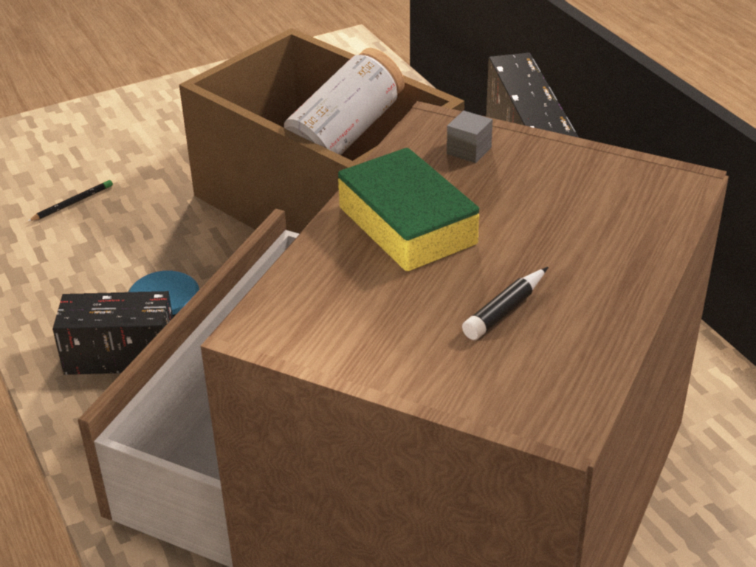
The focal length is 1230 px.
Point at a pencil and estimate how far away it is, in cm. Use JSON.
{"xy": [71, 200], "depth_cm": 163.5}
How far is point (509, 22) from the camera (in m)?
1.802
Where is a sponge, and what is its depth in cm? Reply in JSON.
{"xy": [408, 208], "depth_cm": 101.1}
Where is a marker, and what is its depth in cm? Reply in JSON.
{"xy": [501, 305], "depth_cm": 94.8}
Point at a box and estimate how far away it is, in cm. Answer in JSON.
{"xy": [108, 328], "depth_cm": 133.7}
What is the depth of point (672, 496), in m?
1.223
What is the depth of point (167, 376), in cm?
120.4
